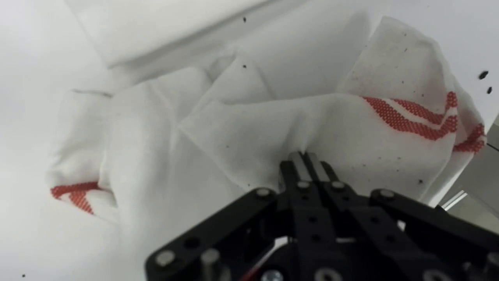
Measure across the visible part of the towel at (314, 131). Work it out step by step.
Physical span ≈ 26.2 cm
Edges: (57, 198), (466, 93)
Apparent span = √((466 − 57)² + (198 − 93)²) = 422 px
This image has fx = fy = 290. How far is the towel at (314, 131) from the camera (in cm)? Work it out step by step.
Depth = focal length × physical span / apparent span = 290 × 26.2 / 422 = 18.0 cm
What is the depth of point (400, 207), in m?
0.114
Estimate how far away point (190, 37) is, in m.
0.166
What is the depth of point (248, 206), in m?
0.112
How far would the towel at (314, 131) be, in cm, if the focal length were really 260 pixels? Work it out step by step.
Depth = focal length × physical span / apparent span = 260 × 26.2 / 422 = 16.1 cm
